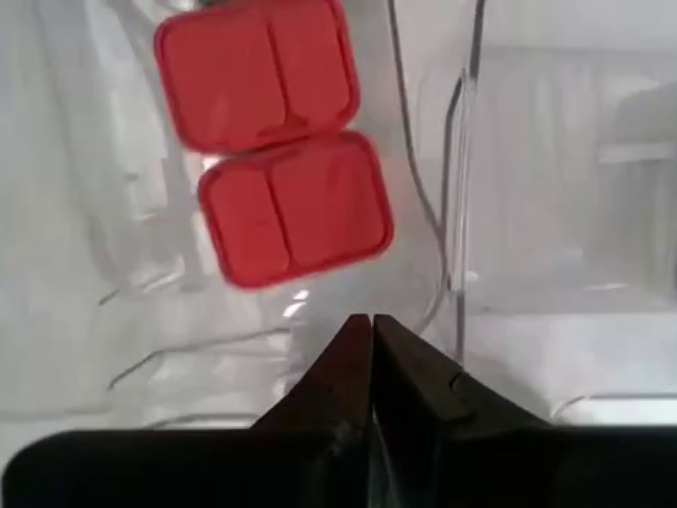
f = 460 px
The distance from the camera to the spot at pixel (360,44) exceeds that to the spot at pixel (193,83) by 8.3 cm.
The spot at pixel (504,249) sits 26.6 cm from the camera.
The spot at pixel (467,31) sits 24.6 cm from the camera.
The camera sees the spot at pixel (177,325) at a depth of 25.7 cm.
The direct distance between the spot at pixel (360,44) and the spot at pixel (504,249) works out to 14.0 cm.
